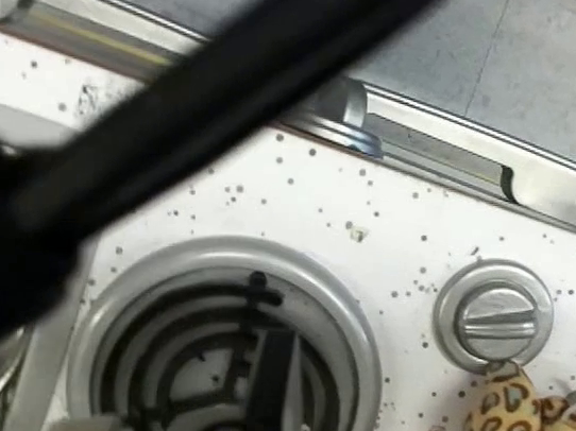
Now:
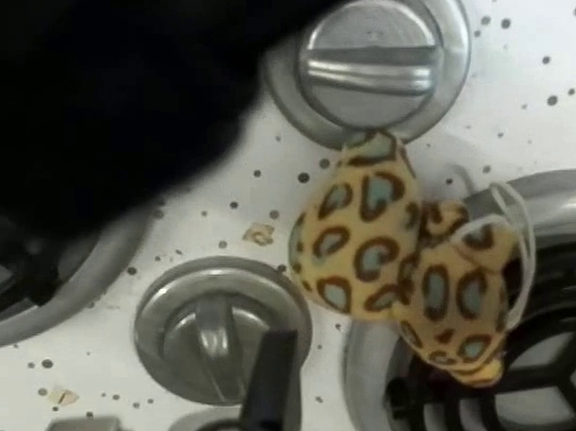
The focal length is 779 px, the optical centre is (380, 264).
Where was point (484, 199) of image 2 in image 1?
[575, 395]
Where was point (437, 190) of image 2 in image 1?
[545, 392]
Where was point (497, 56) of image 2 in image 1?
[569, 311]
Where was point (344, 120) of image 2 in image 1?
[487, 357]
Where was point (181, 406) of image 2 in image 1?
out of view
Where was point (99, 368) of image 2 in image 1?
out of view
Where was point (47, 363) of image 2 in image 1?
out of view
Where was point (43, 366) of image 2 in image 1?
out of view
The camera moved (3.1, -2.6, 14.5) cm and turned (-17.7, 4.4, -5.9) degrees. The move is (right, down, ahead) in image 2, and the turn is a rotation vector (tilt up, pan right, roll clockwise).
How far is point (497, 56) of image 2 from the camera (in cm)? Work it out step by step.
Match in image 1: (569, 311)
Lens distortion: small
Corrected for the turn = (569, 311) rotated by (17.7, -4.4, 5.9) degrees = (517, 84)
Shift in y = 84 - 56 = 28 px
Pixels from centre = 84 - 264 = -180 px
Depth = (focal length * move down - pixels from centre * move ahead) / shift = (779 * (-2.6) - (-180) * 14.5) / 28 = (-2025.4 - (-2610)) / 28 = 584.6 / 28 = 20.9 cm
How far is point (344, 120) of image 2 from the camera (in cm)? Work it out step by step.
Match in image 1: (487, 357)
Lens distortion: small
Corrected for the turn = (487, 357) rotated by (17.7, -4.4, 5.9) degrees = (429, 122)
Shift in x = 429 - 344 = 85 px
Pixels from centre = 429 - 380 = 49 px
Depth = (focal length * move right - pixels from centre * move ahead) / shift = (779 * 3.1 - 49 * 14.5) / 85 = (2414.9 - 710.5) / 85 = 1704.4 / 85 = 20.1 cm
